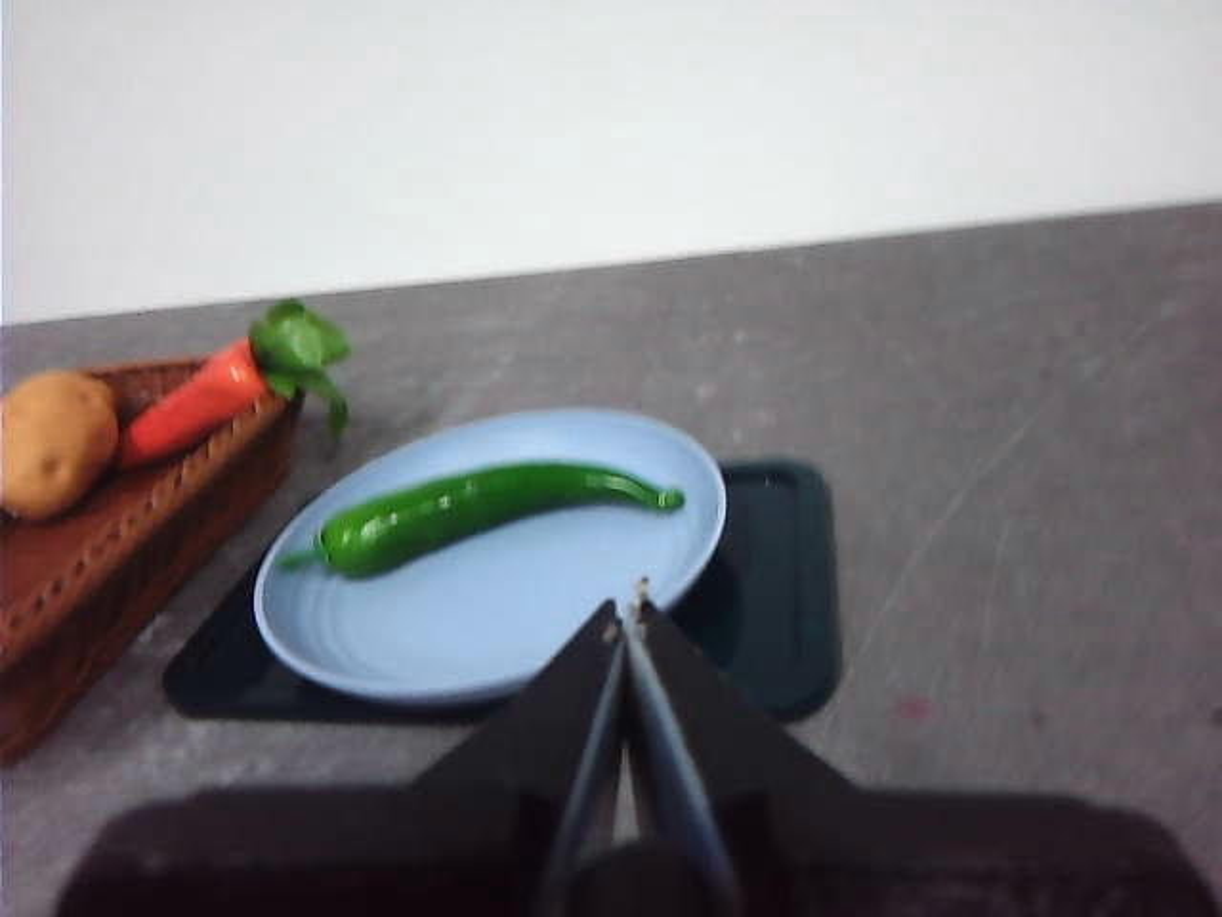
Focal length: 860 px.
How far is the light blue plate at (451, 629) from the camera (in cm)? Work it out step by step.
Physical size ≈ 19.5 cm
Edges: (283, 662), (693, 441)
Size in pixels = √((693 − 283)² + (662 − 441)²) = 466 px
Depth = focal length × physical size ÷ size in pixels = 860 × 19.5 ÷ 466 = 36.0 cm
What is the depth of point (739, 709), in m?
0.095
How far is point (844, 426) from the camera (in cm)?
45.2
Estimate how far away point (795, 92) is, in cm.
66.7
